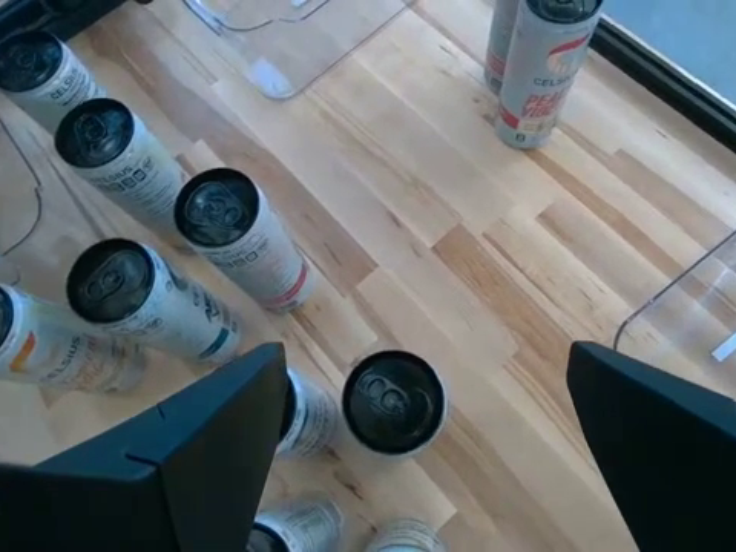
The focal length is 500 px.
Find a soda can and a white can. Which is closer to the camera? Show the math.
Soda can: at (134, 296), depth: about 29.3 cm
White can: at (42, 75), depth: about 35.0 cm
Compare the depths: 29.3 < 35.0
Closer to the camera: soda can
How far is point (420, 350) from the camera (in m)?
0.425
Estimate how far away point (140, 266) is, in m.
0.299
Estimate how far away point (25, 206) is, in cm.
49.7
